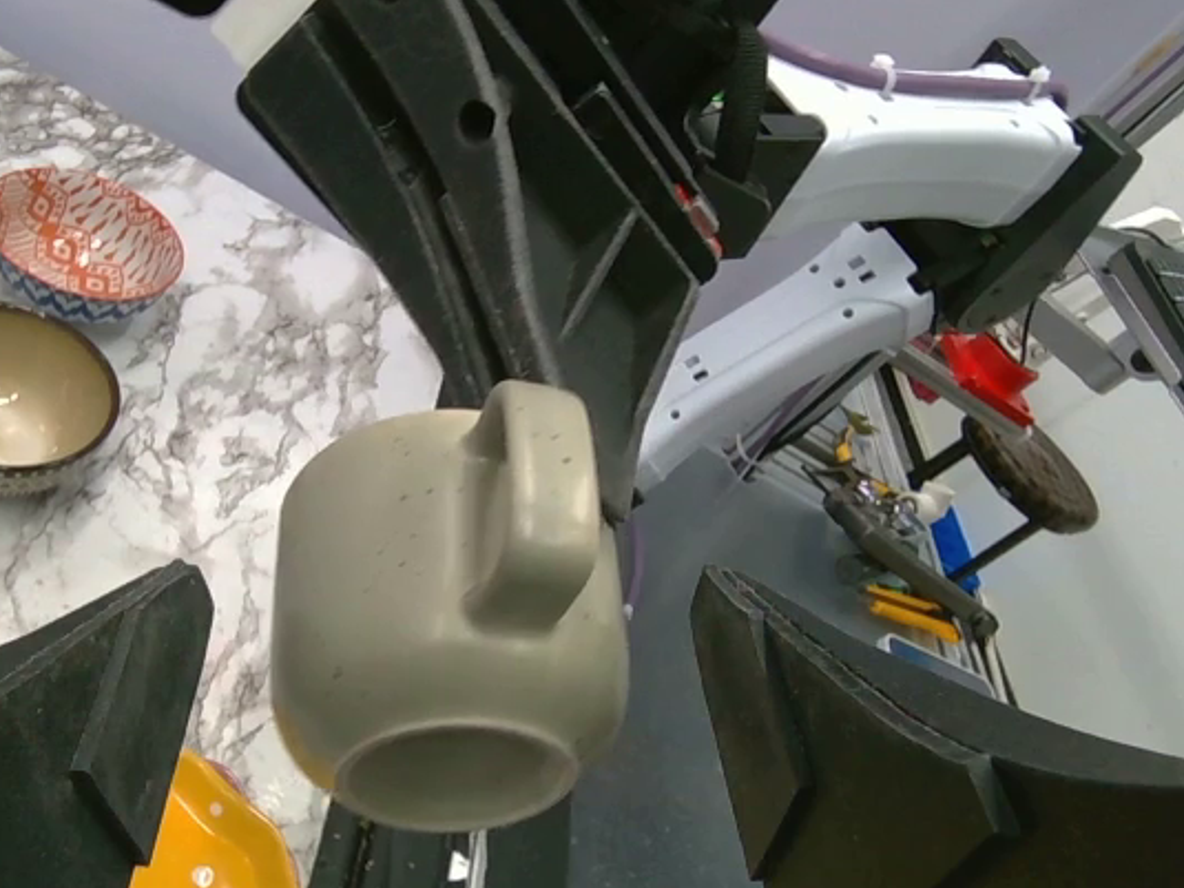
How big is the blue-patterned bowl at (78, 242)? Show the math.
Actual size: about 12.2 cm
Opposite edges: (9, 173), (145, 309)
Size in the image = sqrt((145 - 9)^2 + (309 - 173)^2) = 192 px
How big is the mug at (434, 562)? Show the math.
Actual size: about 7.3 cm
Opposite edges: (415, 414), (471, 829)
Size in the image = sqrt((471 - 415)^2 + (829 - 414)^2) = 419 px
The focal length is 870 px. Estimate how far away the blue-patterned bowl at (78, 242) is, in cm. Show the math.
Depth = focal length * actual size / size in the image = 870 * 12.2 / 192 = 55.3 cm
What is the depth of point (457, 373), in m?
0.166
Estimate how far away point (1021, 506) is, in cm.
173.4
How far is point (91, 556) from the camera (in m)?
0.474
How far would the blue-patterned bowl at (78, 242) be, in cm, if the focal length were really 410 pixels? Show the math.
Depth = focal length * actual size / size in the image = 410 * 12.2 / 192 = 26.1 cm
